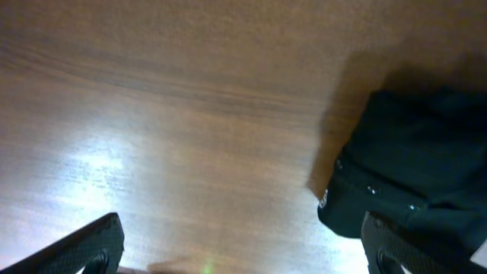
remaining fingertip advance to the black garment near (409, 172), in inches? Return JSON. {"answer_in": 4.8}
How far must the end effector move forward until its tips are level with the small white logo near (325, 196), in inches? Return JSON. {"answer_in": 6.3}
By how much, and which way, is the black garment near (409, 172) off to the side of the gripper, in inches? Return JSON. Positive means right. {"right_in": 6.1}
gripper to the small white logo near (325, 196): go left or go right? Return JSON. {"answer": "right"}
